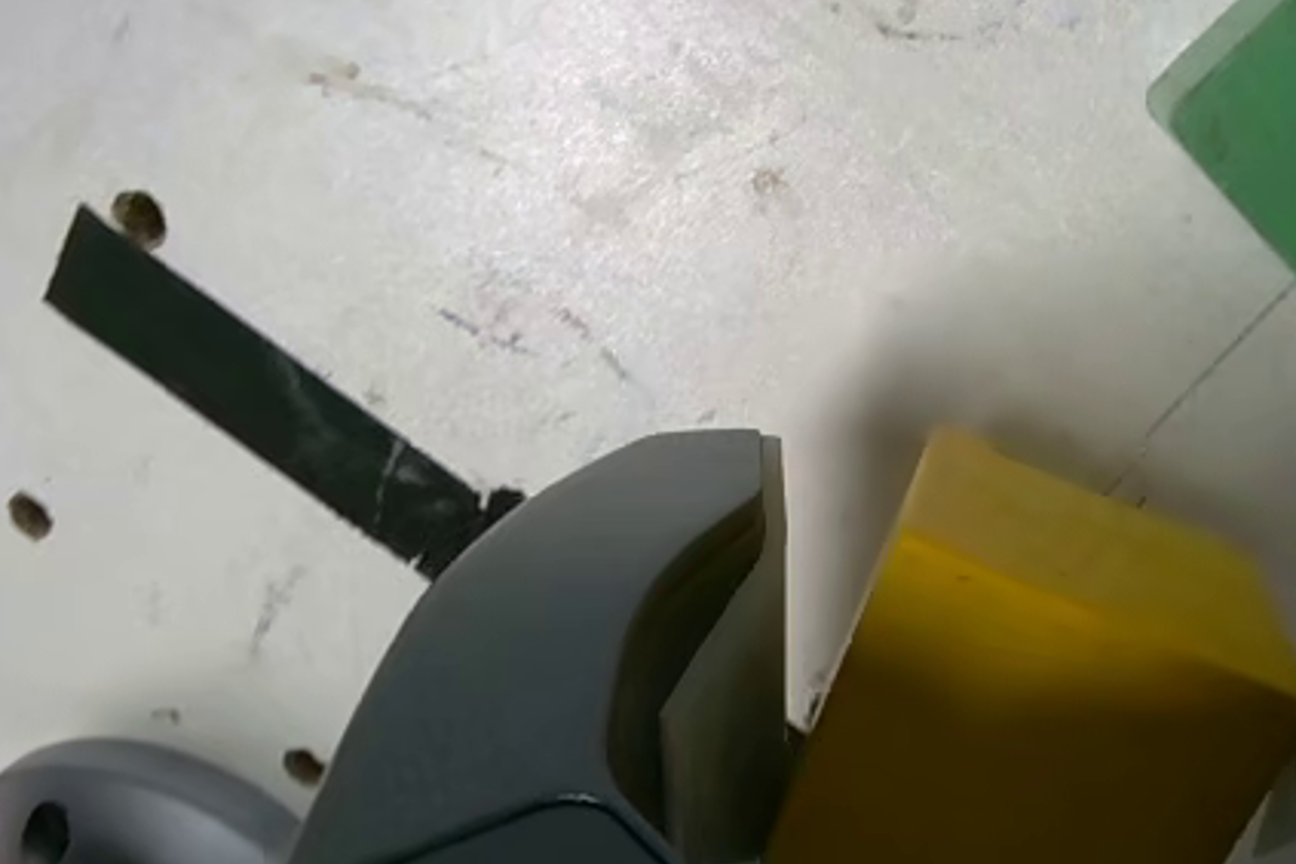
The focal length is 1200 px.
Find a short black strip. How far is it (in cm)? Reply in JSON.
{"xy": [151, 317], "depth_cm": 19.7}
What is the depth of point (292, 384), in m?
0.196
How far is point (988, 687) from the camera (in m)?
0.101
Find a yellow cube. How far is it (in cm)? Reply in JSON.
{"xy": [1064, 715], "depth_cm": 10.0}
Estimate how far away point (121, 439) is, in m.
0.208
